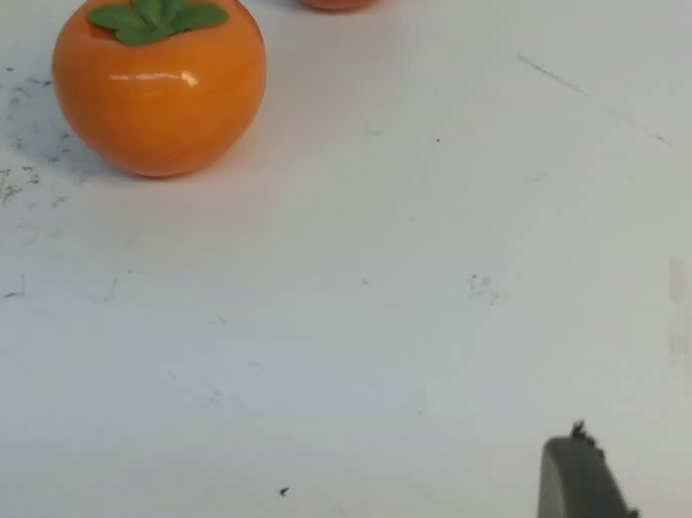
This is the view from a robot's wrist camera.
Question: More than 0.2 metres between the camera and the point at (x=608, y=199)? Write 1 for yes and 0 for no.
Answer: 1

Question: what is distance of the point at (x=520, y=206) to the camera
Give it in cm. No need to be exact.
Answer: 36

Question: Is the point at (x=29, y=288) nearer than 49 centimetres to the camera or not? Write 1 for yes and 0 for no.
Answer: 1

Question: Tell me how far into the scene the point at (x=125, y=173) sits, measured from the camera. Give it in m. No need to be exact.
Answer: 0.38

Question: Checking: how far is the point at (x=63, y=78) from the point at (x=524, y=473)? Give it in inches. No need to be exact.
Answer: 9

